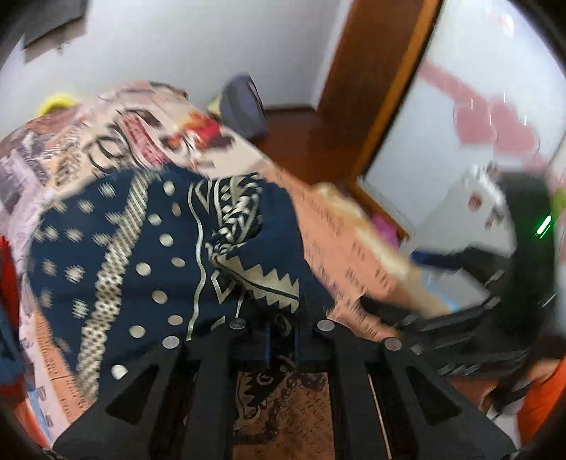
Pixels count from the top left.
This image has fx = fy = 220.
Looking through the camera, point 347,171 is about 1.4 meters away.
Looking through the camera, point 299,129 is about 1.6 meters away.
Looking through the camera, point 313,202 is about 0.3 meters away.
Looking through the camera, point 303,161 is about 1.3 meters away.
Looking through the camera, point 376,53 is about 1.1 meters away.
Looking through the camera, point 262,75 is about 1.3 meters away.
